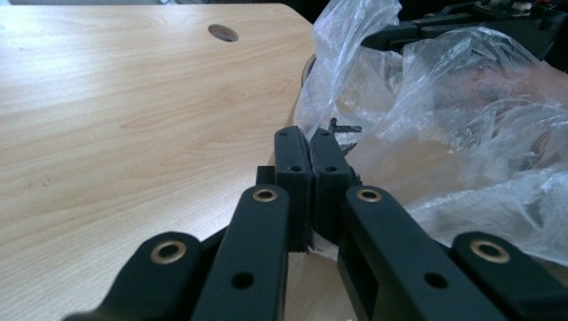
Could you estimate how far the spot at x=227, y=123 is from the camera, in cm? Just the number.
33.1

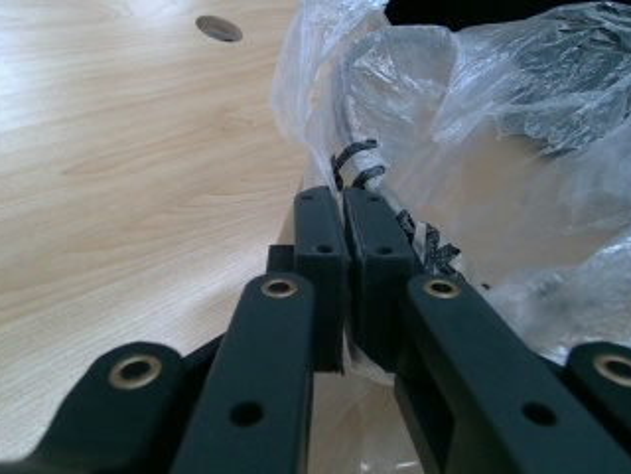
Could you estimate how far the spot at x=137, y=445 is from the camera, in cm? Just the number.
5.0

